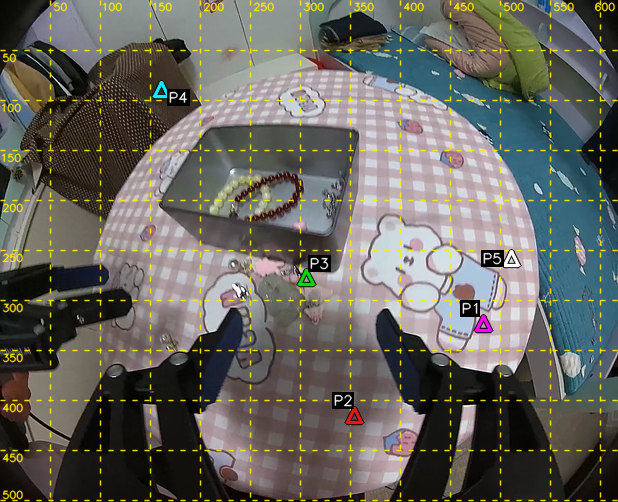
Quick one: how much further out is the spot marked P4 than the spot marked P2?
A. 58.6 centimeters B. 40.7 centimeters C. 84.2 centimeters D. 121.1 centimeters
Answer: B
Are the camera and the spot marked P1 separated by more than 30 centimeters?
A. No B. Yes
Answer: A
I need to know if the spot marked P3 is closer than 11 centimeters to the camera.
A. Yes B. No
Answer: B
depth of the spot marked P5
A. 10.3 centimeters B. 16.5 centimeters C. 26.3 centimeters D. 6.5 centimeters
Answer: B
